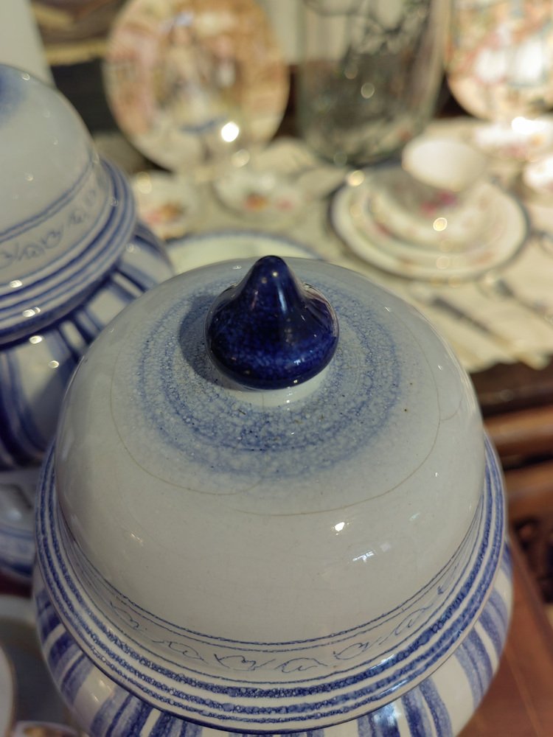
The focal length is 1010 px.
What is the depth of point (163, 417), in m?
0.43
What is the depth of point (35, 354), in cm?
53.0
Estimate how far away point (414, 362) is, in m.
0.45
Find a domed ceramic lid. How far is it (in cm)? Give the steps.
Location: (268, 496)
Endpoints: (253, 728), (290, 260)
Span in the image = sqrt((290 - 253)**2 + (728 - 260)**2) = 469 px
True span ~ 20.0 cm
Depth = focal length * true span / span in the image = 1010 * 20.0 / 469 = 43.1 cm
